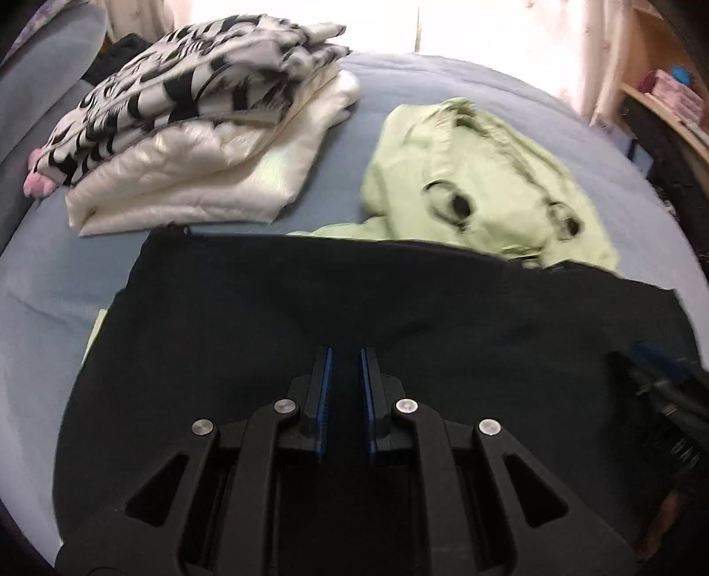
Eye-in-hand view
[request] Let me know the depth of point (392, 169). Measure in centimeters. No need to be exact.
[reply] Maybe 19 cm.
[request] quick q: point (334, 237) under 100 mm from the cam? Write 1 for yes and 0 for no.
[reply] 0
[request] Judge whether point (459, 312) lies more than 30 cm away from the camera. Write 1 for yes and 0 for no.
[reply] 0
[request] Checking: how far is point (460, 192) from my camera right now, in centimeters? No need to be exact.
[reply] 19 cm, roughly.
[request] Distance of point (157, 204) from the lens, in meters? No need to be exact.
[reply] I'd say 0.16 m.
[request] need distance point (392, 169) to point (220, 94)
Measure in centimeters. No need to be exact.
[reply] Roughly 13 cm.
